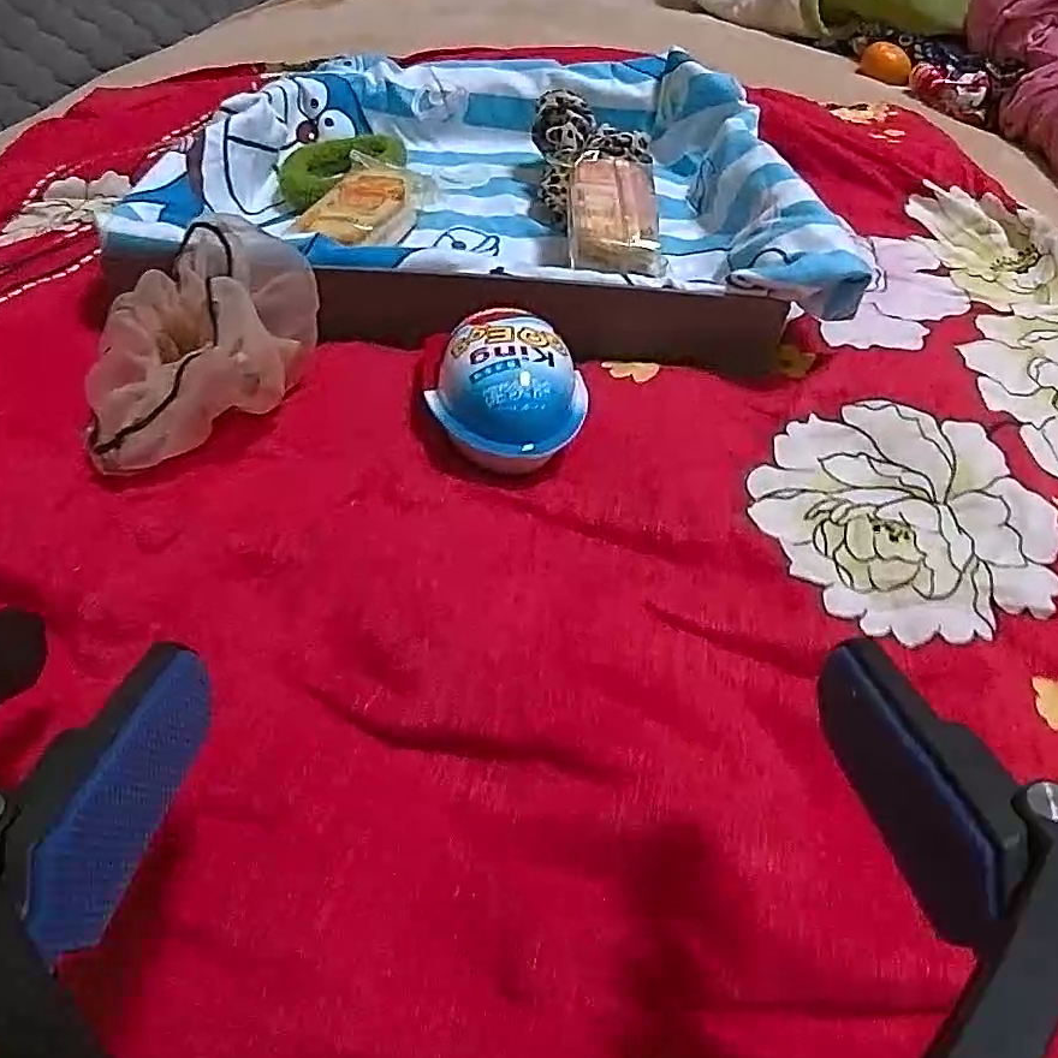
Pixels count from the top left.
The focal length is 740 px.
If the green scrunchie were knocked straight sideways toward the closer of the photo's left and right edges, which edge would it head for, right or left? Left
If this photo were rotated a quarter turn clockwise, would the blue egg at pixel (510, 398) end up below or above the green scrunchie? Below
